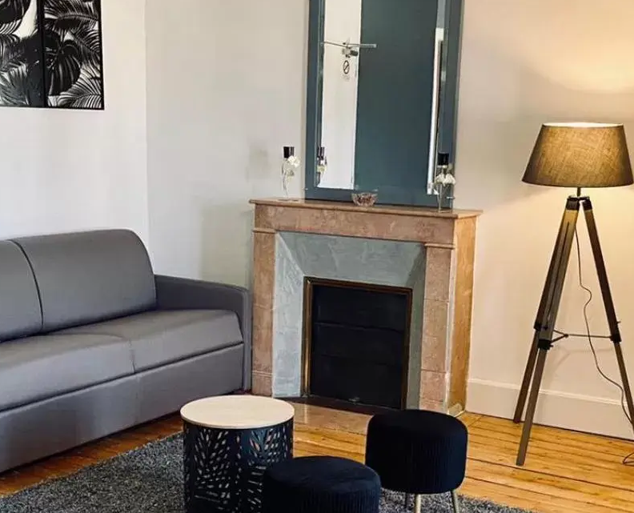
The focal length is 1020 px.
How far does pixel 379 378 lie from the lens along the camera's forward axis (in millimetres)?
5320

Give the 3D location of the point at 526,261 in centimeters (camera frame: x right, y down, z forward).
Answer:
(103, 2, 500)

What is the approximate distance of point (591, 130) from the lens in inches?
172

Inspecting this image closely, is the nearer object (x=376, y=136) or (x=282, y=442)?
(x=282, y=442)

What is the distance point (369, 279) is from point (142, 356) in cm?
125

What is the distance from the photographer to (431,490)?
3.48 m

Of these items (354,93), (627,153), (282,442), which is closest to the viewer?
(282,442)

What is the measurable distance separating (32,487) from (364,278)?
6.63ft

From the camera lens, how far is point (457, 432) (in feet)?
11.6

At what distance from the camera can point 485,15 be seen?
16.5ft

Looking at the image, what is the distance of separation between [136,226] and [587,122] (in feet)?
9.05

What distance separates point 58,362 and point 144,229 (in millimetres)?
1967

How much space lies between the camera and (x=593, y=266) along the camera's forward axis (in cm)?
483

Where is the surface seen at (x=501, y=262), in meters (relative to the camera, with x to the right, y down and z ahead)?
(0.92, 0.03, 5.08)

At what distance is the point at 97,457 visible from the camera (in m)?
4.49

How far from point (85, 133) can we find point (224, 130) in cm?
77

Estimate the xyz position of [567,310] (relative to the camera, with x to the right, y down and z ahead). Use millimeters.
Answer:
(1220, 265, 4909)

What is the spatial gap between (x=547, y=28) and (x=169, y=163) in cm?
237

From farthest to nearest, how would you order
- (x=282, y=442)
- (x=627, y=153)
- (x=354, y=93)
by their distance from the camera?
(x=354, y=93) → (x=627, y=153) → (x=282, y=442)

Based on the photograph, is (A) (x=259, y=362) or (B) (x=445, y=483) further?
(A) (x=259, y=362)

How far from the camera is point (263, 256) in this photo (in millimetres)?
5466

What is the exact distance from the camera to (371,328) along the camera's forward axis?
5329 millimetres

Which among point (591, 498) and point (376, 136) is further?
point (376, 136)
